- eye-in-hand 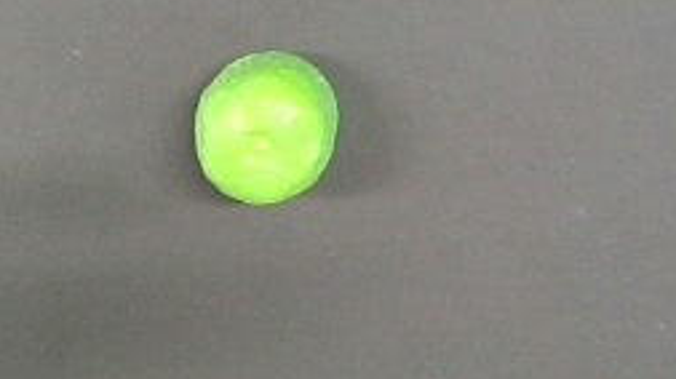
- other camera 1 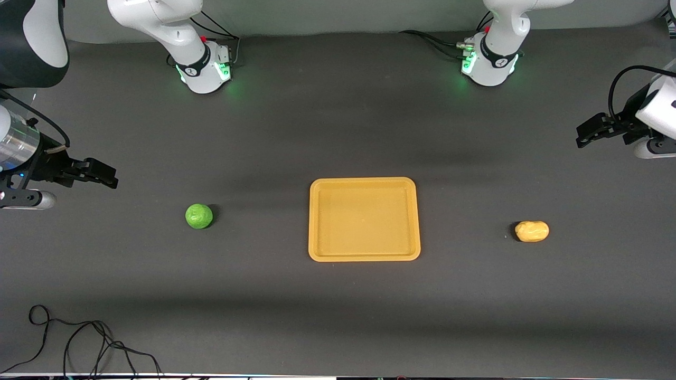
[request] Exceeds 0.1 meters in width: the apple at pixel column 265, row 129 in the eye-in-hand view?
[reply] No.
